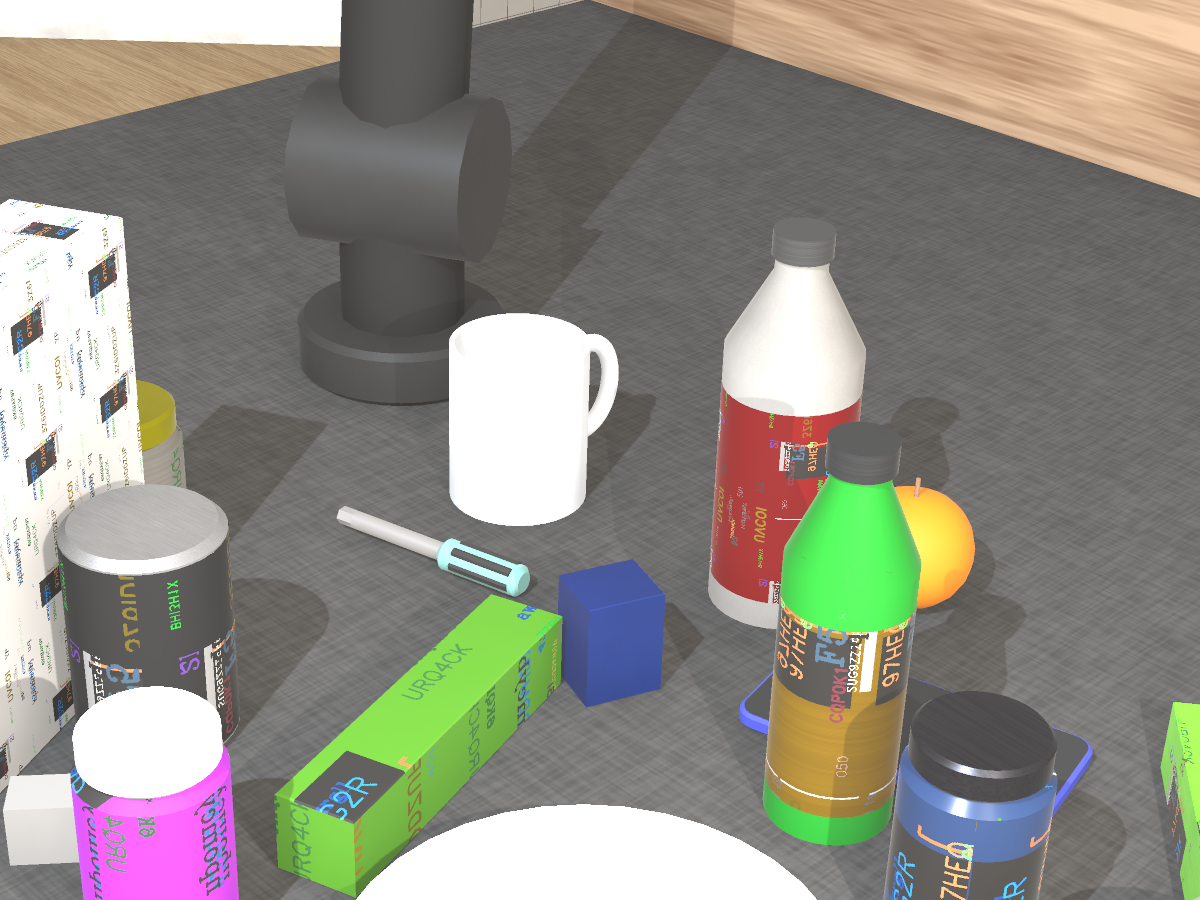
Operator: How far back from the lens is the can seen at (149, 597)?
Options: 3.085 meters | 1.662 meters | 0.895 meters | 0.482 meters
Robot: 0.895 meters
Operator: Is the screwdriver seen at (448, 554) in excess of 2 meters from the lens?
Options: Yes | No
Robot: No
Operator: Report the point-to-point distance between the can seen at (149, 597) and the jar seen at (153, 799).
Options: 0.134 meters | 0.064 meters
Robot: 0.134 meters
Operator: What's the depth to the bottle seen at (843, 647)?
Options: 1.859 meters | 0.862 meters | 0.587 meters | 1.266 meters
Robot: 0.862 meters
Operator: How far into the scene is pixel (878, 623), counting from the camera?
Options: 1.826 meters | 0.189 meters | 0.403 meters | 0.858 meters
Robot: 0.858 meters
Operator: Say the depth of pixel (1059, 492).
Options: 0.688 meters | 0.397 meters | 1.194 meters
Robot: 1.194 meters
